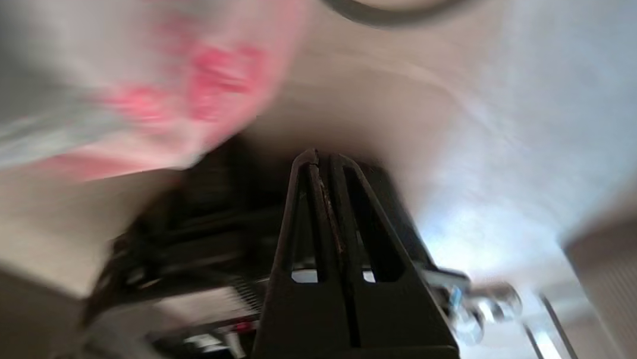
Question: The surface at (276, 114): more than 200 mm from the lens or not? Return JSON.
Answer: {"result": true}

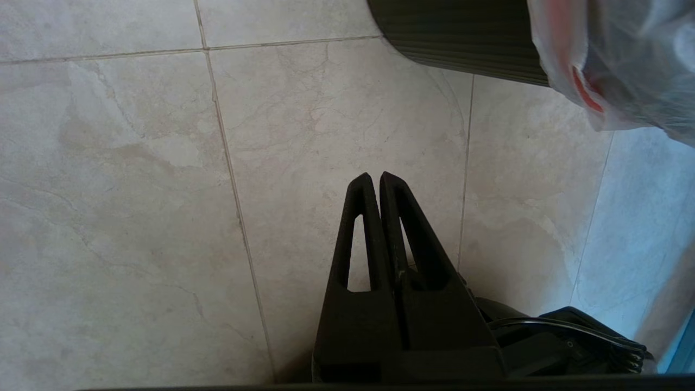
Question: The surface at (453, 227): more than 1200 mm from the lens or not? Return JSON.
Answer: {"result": false}

